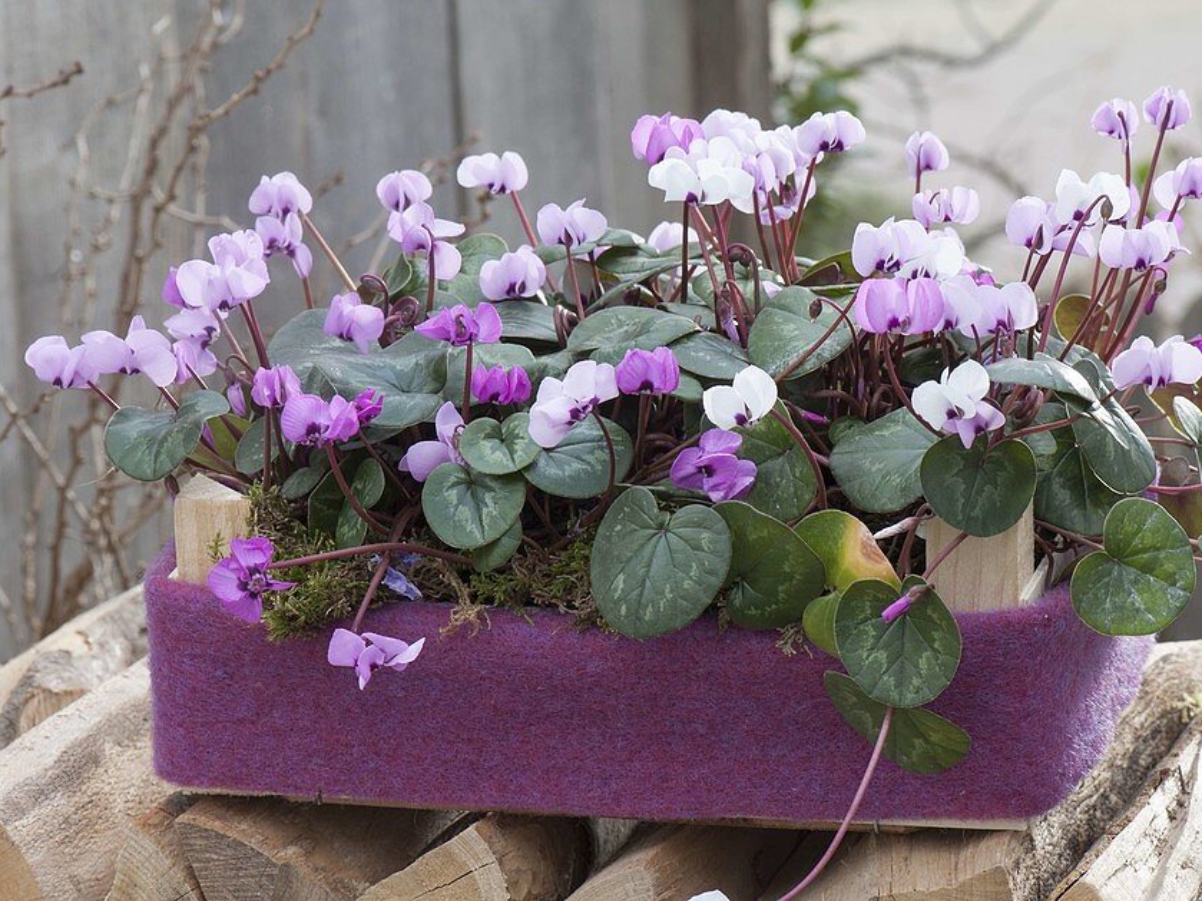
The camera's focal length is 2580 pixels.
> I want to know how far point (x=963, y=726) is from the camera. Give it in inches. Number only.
41.9
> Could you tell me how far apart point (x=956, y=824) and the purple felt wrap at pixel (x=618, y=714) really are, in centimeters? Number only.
14.9
